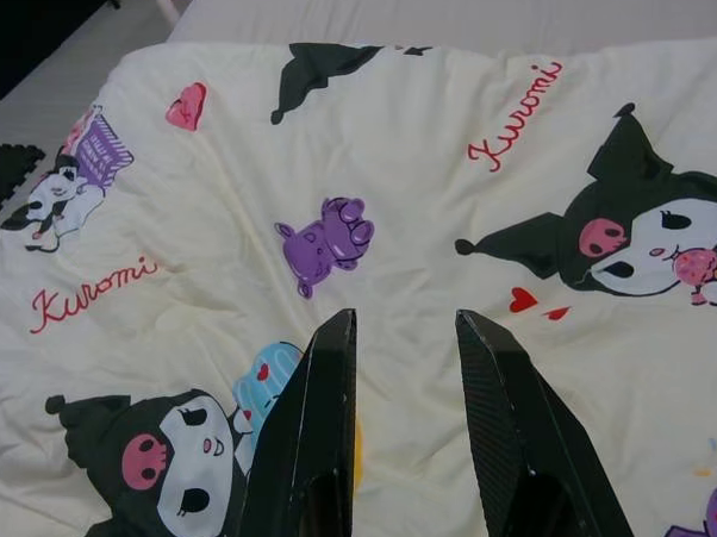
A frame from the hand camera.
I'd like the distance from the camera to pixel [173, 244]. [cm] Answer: 52.3 centimetres
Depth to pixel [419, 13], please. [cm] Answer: 72.9 centimetres
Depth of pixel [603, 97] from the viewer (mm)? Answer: 499 millimetres
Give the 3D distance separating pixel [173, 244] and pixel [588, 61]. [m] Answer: 0.499 metres
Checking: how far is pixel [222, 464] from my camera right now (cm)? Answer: 38.8 centimetres
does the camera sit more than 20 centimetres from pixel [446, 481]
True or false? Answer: true
